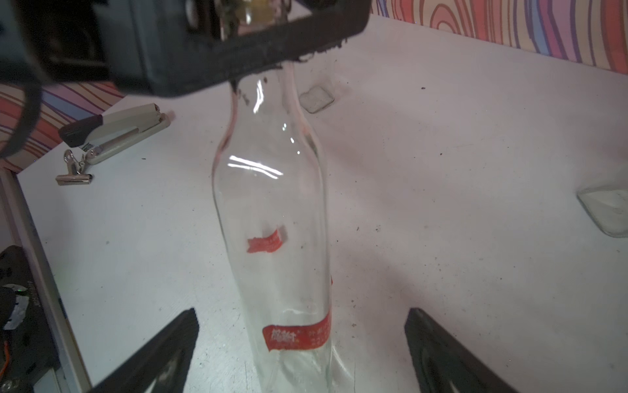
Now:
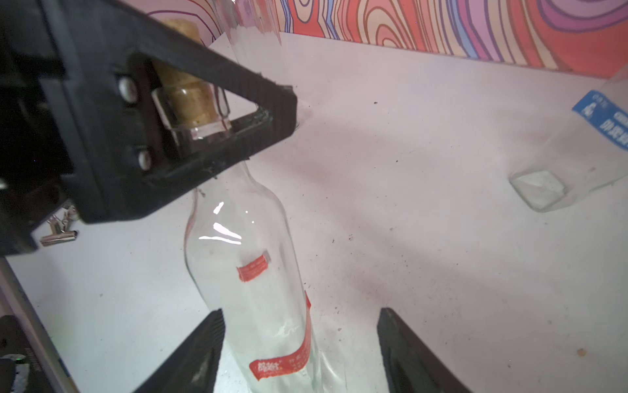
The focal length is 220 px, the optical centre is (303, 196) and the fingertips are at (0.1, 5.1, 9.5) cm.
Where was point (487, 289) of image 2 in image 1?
[535, 313]
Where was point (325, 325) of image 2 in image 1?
[338, 318]
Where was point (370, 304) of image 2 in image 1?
[392, 304]
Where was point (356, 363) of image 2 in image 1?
[368, 365]
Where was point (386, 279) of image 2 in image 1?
[414, 281]
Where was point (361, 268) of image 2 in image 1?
[387, 264]
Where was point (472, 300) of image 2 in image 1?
[515, 323]
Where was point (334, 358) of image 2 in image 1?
[344, 354]
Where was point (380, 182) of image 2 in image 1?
[419, 174]
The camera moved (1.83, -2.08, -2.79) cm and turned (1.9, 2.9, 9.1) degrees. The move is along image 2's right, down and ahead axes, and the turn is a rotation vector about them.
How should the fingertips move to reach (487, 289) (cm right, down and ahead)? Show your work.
Match in image 1: (535, 313)
Lens distortion: small
Corrected for the turn = (535, 313) rotated by (-1.9, -2.9, -9.1) degrees = (531, 280)
Disparity in x = 531 - 487 = 44 px
Pixels from centre = 531 - 303 = 228 px
Depth = (focal length * move right - pixels from centre * move ahead) / disparity = (220 * 1.83 - 228 * (-2.79)) / 44 = (402.6 - (-636.12)) / 44 = 1038.72 / 44 = 23.6 cm
Right of the camera ~ 19.9 cm
Down from the camera ~ 9.3 cm
Offset = (right, down, depth) - fingertips = (19.9, 9.3, 23.6) - (0.1, 5.1, 9.5) = (19.8, 4.2, 14.1) cm
Would the fingertips close on that exact spot? no
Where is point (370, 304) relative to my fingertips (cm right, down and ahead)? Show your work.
Match in image 1: (392, 304)
Lens distortion: small
Corrected for the turn = (392, 304) rotated by (-1.9, -2.9, -9.1) degrees = (397, 296)
Disparity in x = 397 - 370 = 27 px
Pixels from centre = 397 - 303 = 94 px
Depth = (focal length * move right - pixels from centre * move ahead) / disparity = (220 * 1.83 - 94 * (-2.79)) / 27 = (402.6 - (-262.26)) / 27 = 664.86 / 27 = 24.6 cm
Right of the camera ~ 7.5 cm
Down from the camera ~ 11.3 cm
Offset = (right, down, depth) - fingertips = (7.5, 11.3, 24.6) - (0.1, 5.1, 9.5) = (7.4, 6.2, 15.1) cm
Would the fingertips close on that exact spot? no
